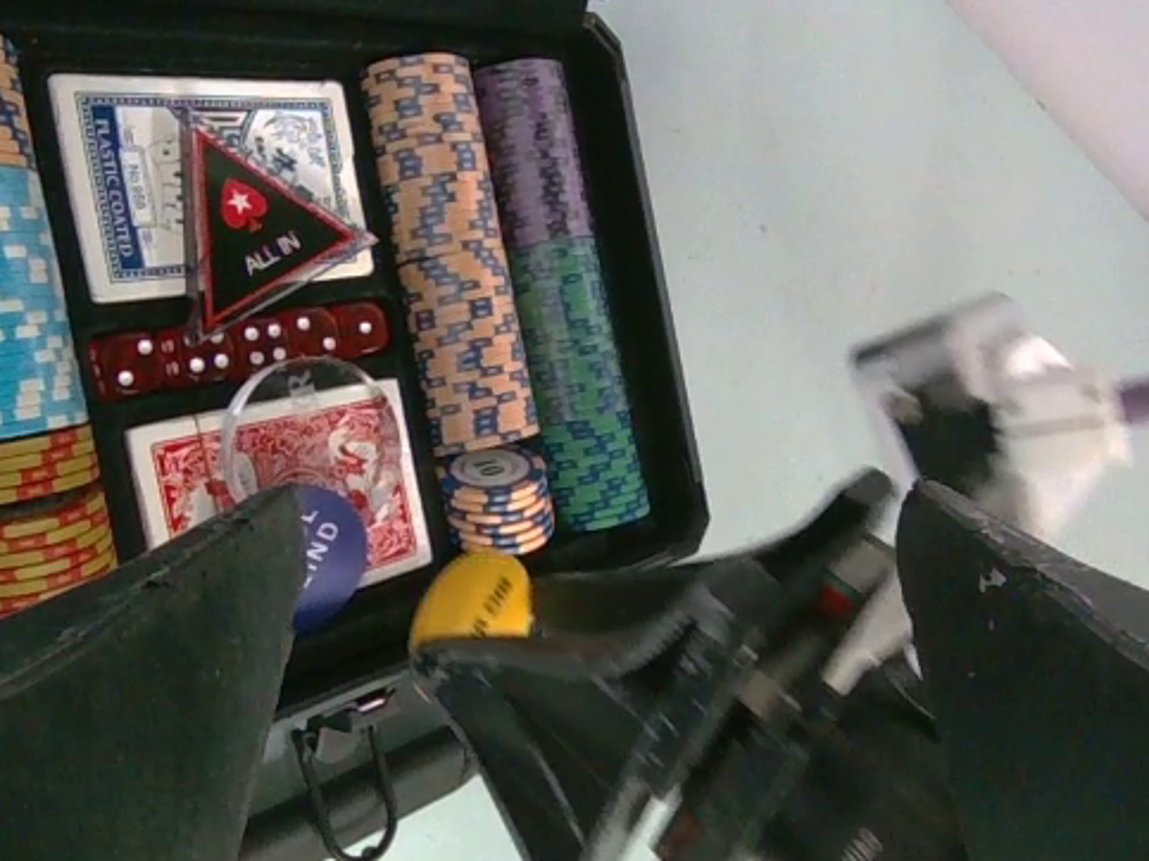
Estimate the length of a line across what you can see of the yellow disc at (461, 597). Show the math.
Actual size: about 3.2 cm
Opposite edges: (423, 601), (529, 591)
Size in pixels = sqrt((529 - 423)^2 + (601 - 591)^2) = 106 px
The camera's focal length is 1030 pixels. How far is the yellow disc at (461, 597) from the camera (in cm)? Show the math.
Depth = focal length * actual size / size in pixels = 1030 * 3.2 / 106 = 31.1 cm
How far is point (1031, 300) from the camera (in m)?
0.75
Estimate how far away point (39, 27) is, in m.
0.27
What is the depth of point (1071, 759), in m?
0.09
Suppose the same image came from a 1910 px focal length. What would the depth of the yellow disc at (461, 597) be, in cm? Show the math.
Depth = focal length * actual size / size in pixels = 1910 * 3.2 / 106 = 57.7 cm
